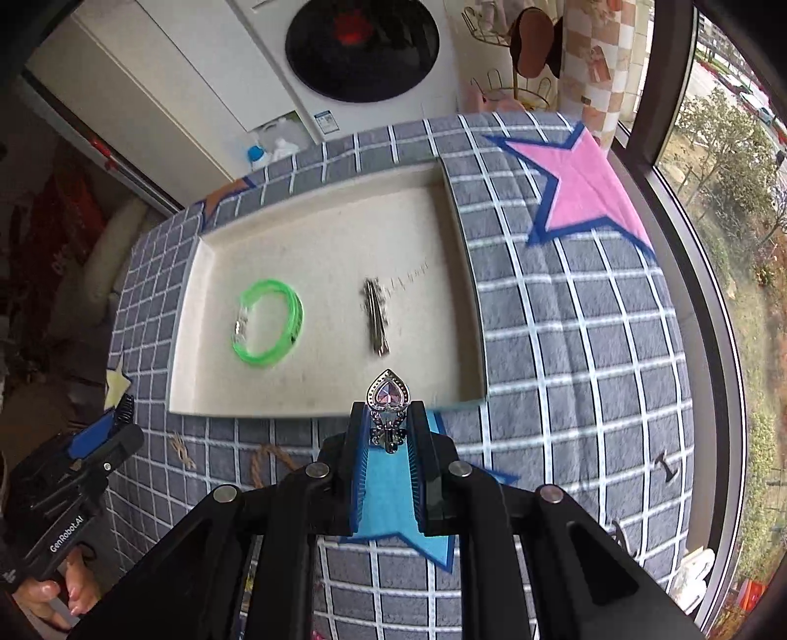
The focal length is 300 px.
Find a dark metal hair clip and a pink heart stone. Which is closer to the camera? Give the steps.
Dark metal hair clip: pixel (377, 318), depth ≈ 23.4 cm
Pink heart stone: pixel (388, 396), depth ≈ 12.3 cm
Comparison: 12.3 < 23.4
Closer: pink heart stone
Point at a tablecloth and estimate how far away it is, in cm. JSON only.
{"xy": [565, 344], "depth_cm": 19.5}
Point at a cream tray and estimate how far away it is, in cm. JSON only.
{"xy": [206, 365], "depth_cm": 28.4}
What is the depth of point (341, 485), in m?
0.069
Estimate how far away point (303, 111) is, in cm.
91.2
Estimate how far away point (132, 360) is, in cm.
34.2
